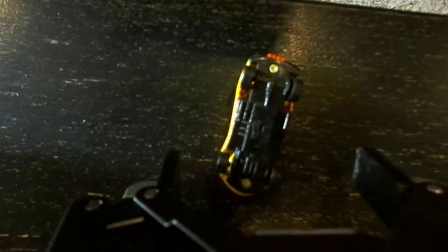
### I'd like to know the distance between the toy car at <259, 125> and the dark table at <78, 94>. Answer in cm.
approximately 9.9cm

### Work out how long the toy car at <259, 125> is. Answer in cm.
approximately 7.4cm

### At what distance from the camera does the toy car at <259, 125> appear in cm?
approximately 16.1cm

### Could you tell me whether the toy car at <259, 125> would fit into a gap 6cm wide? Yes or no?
yes

